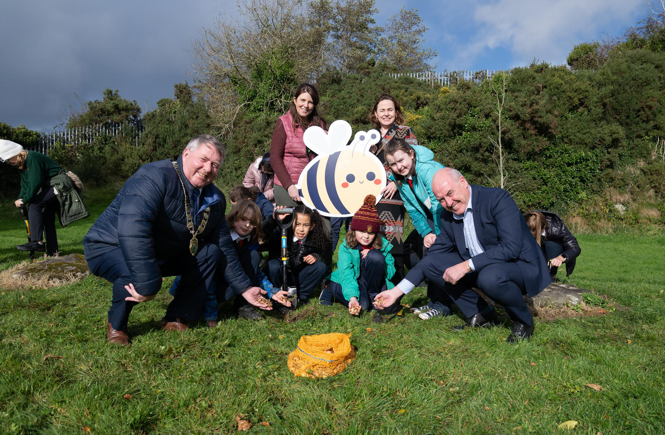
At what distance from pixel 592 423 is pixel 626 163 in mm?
14352

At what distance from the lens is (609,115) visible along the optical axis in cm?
1463

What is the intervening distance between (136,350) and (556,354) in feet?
10.6

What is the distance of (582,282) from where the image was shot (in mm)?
6277

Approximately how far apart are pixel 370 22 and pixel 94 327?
32386mm

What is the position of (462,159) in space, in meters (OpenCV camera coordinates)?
(4.13, -1.85, 13.45)

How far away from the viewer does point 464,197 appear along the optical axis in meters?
3.59

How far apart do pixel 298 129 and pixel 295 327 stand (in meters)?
2.63

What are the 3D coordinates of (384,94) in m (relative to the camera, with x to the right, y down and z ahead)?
(0.67, -1.59, 5.44)

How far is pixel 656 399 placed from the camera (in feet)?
8.42

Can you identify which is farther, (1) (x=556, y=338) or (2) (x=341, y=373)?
(1) (x=556, y=338)

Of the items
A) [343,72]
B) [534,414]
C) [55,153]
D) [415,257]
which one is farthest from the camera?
[343,72]

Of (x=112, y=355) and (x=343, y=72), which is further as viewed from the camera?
(x=343, y=72)

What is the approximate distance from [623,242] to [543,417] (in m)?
11.1

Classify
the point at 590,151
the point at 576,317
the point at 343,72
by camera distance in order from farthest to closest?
the point at 343,72 > the point at 590,151 > the point at 576,317

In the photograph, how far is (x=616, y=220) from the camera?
12632 millimetres

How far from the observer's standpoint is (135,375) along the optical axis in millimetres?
2860

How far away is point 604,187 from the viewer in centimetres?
1325

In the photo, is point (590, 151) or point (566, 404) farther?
point (590, 151)

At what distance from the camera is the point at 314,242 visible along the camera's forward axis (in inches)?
198

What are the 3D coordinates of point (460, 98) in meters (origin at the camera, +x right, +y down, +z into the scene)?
(4.15, -3.86, 13.75)

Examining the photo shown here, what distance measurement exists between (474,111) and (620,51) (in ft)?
25.5

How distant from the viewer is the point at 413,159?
461cm
